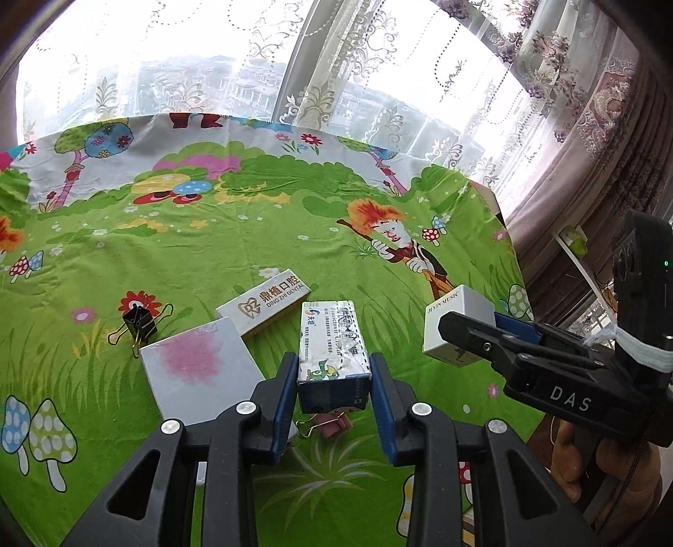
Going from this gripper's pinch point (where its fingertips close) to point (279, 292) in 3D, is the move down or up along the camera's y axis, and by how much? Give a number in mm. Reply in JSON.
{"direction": "up", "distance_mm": 33}

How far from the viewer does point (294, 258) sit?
0.27 meters

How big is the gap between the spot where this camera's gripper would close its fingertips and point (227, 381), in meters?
0.06

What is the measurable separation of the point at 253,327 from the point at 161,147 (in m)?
0.38

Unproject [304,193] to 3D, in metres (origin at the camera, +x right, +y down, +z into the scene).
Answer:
(-0.040, -0.144, 0.366)

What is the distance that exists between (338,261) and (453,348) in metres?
0.17

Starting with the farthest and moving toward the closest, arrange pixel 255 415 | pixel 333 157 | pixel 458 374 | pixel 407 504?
pixel 333 157 → pixel 458 374 → pixel 407 504 → pixel 255 415

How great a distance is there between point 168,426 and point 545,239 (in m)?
1.25

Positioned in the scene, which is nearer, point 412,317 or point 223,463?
point 223,463

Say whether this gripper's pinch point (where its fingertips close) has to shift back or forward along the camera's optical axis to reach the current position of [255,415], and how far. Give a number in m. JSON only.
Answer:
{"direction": "back", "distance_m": 0.057}

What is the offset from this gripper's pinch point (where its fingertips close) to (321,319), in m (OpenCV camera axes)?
(-0.006, -0.018, 0.019)

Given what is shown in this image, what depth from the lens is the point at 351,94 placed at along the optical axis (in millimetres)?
438

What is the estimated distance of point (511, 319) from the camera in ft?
0.54

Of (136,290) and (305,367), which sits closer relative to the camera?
(305,367)

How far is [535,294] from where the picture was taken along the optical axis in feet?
4.39

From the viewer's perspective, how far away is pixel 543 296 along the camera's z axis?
51.24 inches

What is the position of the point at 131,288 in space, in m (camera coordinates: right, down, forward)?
(-0.175, -0.001, 0.178)

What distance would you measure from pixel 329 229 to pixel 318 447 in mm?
254

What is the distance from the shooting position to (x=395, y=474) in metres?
0.15

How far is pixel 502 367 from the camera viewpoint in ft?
0.33

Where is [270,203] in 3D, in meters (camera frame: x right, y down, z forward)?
(-0.081, -0.117, 0.326)

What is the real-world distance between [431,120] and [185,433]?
746mm

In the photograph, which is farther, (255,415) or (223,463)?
(255,415)

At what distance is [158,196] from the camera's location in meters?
0.27

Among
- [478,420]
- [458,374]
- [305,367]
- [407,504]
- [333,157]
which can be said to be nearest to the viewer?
[305,367]

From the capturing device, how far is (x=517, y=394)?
84 mm

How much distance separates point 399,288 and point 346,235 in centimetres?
9.6
